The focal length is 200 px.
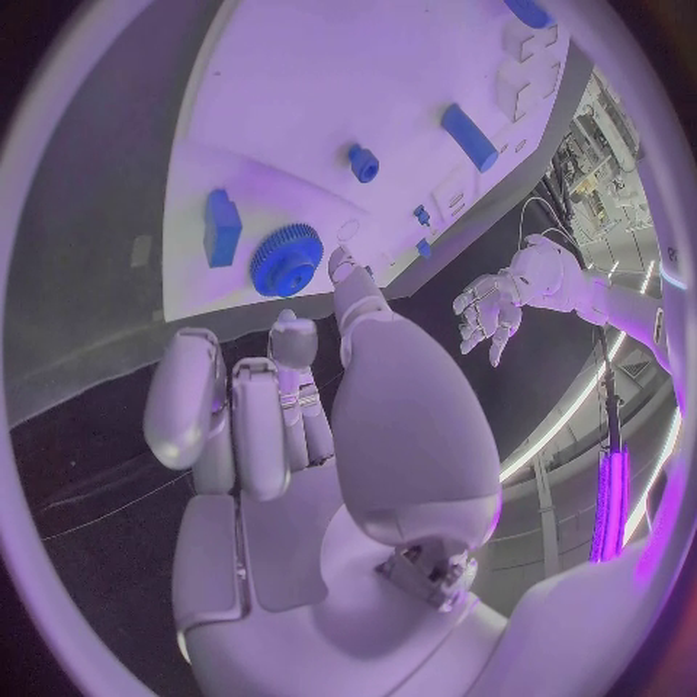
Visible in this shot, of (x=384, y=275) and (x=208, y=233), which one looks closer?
(x=208, y=233)

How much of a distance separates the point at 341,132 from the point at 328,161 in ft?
0.05

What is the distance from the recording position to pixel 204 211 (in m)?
0.07

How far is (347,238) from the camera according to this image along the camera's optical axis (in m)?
0.18

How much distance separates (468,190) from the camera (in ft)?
0.67

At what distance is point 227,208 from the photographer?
7.3 centimetres

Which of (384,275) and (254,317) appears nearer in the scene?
(254,317)

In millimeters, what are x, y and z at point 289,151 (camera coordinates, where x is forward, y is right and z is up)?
(70, -24, 72)

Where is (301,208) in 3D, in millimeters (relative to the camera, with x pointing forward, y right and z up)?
(118, -28, 76)

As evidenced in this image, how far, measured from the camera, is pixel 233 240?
0.249 feet

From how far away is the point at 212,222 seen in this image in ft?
0.23

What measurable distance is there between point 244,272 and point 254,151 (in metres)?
0.08

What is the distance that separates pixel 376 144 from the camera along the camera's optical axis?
9.0 centimetres

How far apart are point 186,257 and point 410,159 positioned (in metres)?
0.16

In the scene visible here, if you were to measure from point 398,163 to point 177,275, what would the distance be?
6.21 inches

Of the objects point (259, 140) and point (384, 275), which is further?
point (384, 275)

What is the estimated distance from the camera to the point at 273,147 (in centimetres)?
6.5

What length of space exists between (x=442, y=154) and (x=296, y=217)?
13.5 cm

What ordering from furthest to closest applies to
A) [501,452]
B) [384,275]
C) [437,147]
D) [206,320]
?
[501,452] > [384,275] > [206,320] > [437,147]

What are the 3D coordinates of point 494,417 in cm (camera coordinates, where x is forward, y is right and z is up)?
(89.2, 86.4, -31.5)

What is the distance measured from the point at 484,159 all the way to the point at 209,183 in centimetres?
14.7

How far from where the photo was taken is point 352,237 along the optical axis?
7.31 inches

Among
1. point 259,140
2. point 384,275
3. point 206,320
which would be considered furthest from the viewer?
point 384,275
